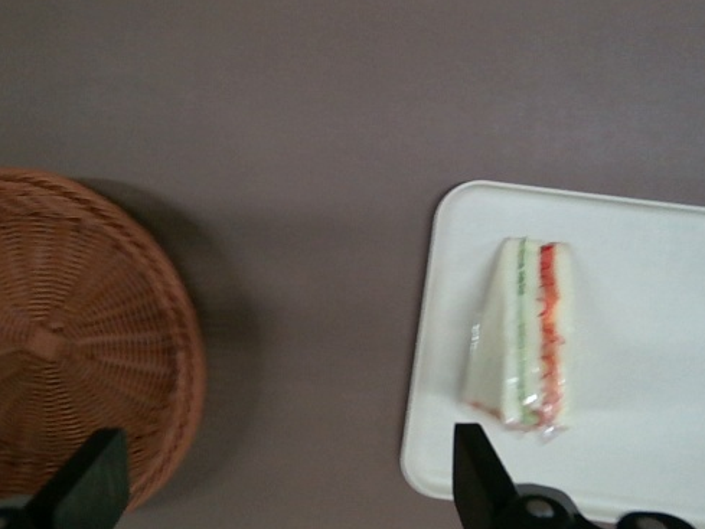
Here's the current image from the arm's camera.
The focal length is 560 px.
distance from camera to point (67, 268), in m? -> 0.464 m
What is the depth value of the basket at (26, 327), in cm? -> 47.8 cm
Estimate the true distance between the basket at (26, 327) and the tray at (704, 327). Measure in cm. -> 55.4 cm
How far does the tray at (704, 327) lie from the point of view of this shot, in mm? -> 433 mm
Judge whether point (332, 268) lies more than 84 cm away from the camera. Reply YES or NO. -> NO
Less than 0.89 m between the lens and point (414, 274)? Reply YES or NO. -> YES
